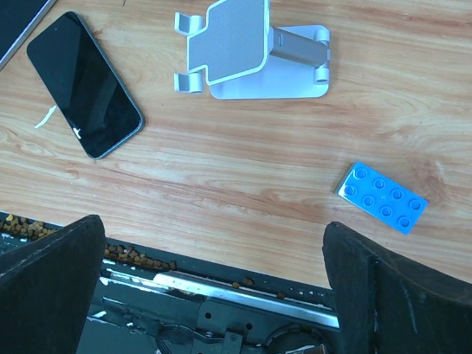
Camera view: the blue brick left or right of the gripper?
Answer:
The blue brick? right.
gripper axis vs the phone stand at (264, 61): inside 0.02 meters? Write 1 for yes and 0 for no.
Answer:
0
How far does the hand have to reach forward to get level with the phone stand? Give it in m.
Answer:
0.144 meters along the approach axis.
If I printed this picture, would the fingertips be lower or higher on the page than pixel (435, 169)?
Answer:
In the picture, the fingertips appear lower than pixel (435, 169).
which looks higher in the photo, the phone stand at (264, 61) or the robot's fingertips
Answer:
The phone stand at (264, 61) is higher in the photo.
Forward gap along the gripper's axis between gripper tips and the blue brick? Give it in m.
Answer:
Something like 0.104 meters.
